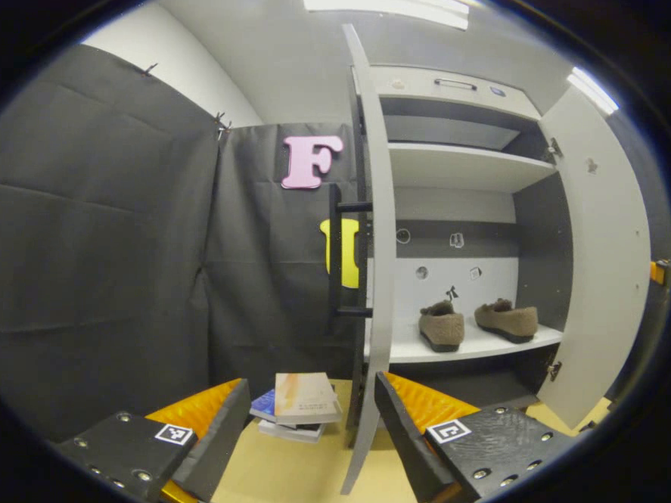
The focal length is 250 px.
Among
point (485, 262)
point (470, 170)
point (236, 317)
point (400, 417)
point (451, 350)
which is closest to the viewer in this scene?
point (400, 417)

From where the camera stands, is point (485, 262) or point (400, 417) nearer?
point (400, 417)

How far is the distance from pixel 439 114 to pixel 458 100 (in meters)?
0.080

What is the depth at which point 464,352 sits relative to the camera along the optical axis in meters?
0.386

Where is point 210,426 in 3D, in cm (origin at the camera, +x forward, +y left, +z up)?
(7.1, 5.4, -9.2)

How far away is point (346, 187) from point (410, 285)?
0.618 metres

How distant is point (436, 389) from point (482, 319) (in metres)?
0.240

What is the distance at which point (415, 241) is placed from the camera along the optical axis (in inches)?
26.76

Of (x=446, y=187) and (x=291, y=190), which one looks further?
(x=291, y=190)

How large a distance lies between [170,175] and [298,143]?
0.644m

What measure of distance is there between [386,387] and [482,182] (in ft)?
2.263

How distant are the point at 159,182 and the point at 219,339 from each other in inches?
30.32

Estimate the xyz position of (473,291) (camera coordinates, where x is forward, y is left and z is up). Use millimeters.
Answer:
(643, -426, -132)

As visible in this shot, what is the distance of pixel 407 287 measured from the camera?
676 millimetres

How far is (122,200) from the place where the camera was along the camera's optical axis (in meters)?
0.520

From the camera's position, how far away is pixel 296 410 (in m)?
0.488

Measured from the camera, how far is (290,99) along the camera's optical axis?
2288 mm

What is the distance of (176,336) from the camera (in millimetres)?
707

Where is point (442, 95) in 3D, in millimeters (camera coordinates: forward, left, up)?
(432, -279, 431)

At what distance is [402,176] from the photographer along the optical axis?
61.3cm

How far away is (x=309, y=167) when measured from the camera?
3.527ft

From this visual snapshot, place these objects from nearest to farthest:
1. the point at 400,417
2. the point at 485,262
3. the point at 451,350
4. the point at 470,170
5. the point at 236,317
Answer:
the point at 400,417 → the point at 451,350 → the point at 470,170 → the point at 485,262 → the point at 236,317

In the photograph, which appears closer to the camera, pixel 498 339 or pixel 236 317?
pixel 498 339
